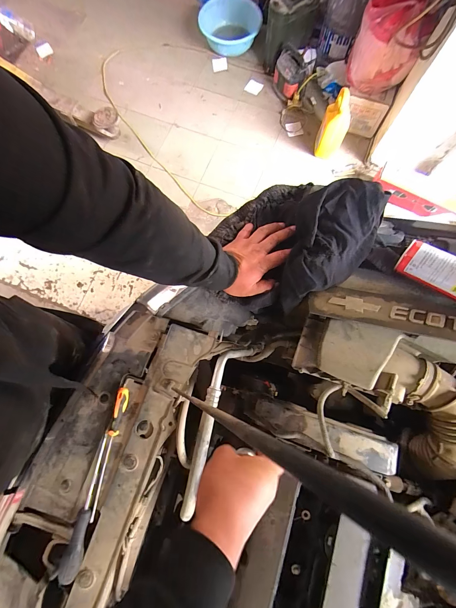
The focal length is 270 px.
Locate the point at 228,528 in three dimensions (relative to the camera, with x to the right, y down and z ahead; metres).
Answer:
(0.001, 0.225, 0.270)

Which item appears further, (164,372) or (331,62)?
(331,62)

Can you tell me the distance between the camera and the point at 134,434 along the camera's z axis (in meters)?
0.504

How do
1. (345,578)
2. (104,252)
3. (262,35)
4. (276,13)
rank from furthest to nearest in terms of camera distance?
(262,35) > (276,13) > (345,578) > (104,252)

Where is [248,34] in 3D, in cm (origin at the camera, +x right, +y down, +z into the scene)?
(11.9, -153.4, 153.2)

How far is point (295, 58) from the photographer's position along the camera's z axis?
1.415 metres

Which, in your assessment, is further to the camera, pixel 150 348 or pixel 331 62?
pixel 331 62

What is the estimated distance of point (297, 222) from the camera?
1.771ft

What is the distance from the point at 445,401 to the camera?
45.6 cm

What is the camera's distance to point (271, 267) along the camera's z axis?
1.745 ft

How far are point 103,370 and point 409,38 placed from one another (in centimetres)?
168.4

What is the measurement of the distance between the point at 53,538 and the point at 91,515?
0.085 m

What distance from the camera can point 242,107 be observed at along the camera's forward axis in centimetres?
157.7

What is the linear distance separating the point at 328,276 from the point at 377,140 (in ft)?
4.372

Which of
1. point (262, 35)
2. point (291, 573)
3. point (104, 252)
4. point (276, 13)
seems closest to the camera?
point (104, 252)

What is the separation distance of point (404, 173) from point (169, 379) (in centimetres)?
161.8

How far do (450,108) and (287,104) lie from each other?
801 mm

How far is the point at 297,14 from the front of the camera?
1.394 meters

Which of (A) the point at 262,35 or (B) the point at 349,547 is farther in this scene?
(A) the point at 262,35

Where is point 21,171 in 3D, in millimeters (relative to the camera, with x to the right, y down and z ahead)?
(-160, -103, 208)

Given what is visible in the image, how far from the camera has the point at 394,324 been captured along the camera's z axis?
458 millimetres

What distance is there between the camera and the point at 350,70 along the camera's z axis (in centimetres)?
136.0

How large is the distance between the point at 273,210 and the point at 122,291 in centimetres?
100.8
